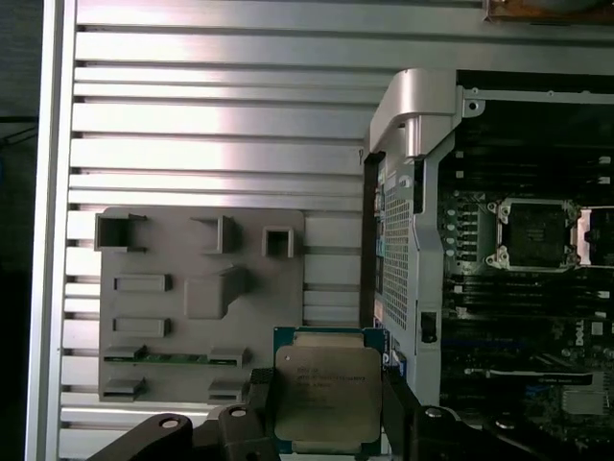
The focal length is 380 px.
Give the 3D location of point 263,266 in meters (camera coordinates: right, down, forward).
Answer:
(-0.045, 0.034, 0.409)

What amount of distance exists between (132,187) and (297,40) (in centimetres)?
24.4

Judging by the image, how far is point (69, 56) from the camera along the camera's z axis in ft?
1.379

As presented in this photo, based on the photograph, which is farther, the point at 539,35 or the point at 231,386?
the point at 539,35

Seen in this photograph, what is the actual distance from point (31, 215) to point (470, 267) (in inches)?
55.49

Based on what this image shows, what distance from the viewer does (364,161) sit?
0.399 m

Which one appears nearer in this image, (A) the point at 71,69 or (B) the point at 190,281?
(B) the point at 190,281

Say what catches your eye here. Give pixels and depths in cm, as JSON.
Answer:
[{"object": "cpu", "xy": [326, 396], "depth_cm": 15.1}]

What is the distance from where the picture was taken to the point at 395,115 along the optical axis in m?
0.257

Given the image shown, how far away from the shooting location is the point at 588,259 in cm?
37.9

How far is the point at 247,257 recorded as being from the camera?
40.9 cm

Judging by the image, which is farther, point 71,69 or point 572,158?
point 71,69

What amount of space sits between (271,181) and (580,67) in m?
0.366

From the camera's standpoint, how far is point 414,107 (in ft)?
0.807

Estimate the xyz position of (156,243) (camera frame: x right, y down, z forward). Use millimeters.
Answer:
(-160, 10, 410)

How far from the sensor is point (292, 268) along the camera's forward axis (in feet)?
1.343

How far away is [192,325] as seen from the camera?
1.337 feet

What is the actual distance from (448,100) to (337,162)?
182mm
